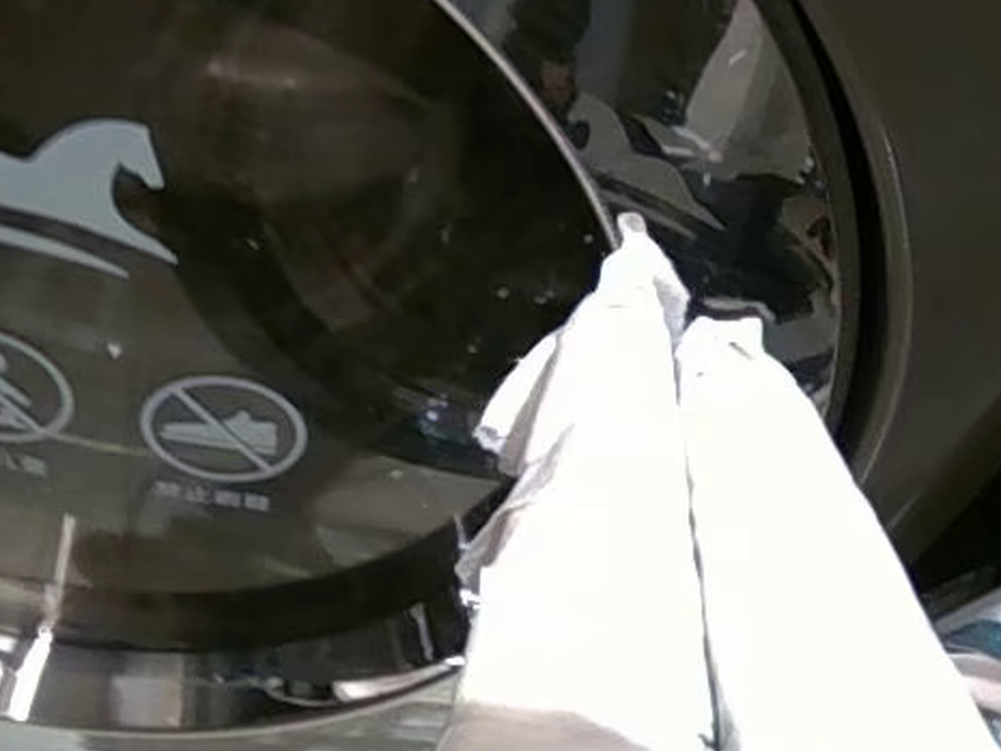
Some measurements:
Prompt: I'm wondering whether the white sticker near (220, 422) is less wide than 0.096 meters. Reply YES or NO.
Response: YES

